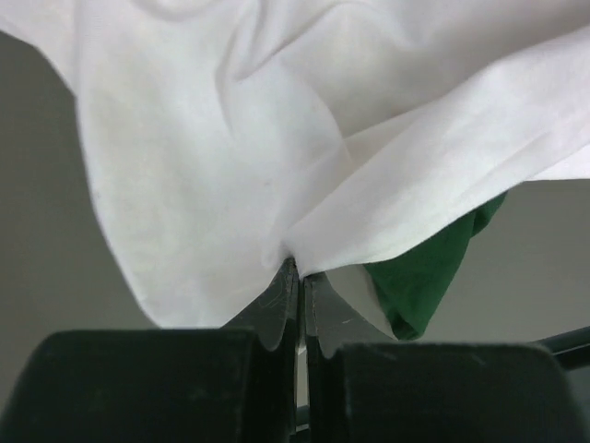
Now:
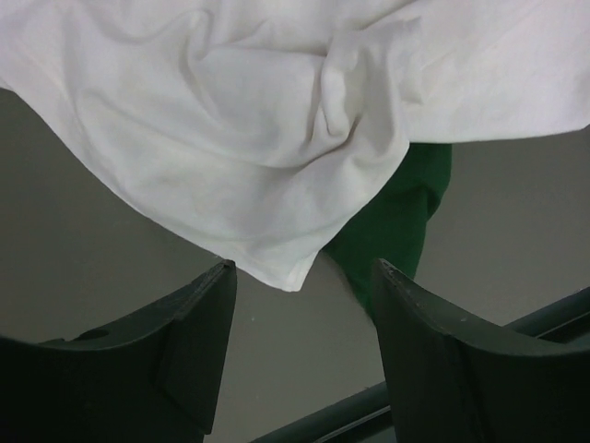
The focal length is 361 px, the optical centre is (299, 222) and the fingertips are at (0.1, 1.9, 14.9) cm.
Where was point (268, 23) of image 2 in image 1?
[336, 11]
